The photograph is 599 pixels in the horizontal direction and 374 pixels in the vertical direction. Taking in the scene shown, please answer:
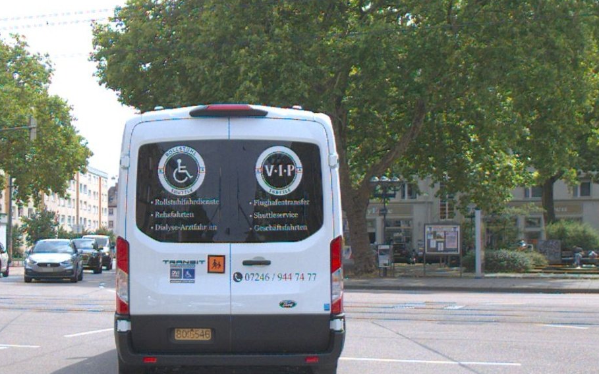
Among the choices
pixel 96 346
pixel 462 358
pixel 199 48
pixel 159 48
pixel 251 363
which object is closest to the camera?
pixel 251 363

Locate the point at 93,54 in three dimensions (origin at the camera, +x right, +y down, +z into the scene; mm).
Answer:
(-8490, -5221, 43466)

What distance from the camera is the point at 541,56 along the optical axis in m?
38.4

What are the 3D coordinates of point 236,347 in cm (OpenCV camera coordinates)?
(-51, 124, 858)

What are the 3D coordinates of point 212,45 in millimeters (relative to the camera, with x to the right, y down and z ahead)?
(-3335, -5164, 40828)

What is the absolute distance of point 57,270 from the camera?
34.9 metres

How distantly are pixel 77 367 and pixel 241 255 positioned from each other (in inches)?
154

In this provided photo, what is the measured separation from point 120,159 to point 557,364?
19.4 feet

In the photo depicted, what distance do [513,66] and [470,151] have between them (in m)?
4.19

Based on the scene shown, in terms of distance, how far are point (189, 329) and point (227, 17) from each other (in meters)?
31.4

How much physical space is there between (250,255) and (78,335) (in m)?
7.55

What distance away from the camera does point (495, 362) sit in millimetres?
12177

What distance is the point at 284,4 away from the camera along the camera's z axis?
47472mm

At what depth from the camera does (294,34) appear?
4006cm

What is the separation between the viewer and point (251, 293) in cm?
853

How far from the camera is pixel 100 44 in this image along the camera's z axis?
41.7m

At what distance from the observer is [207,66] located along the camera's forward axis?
128 feet

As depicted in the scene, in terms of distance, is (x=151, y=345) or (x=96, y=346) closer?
(x=151, y=345)

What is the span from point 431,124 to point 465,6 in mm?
9682

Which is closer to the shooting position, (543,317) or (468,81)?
(543,317)

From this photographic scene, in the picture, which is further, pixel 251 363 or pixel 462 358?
pixel 462 358

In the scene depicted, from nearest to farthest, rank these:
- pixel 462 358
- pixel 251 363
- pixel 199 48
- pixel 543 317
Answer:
pixel 251 363 < pixel 462 358 < pixel 543 317 < pixel 199 48

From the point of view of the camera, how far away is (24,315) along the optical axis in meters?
19.3
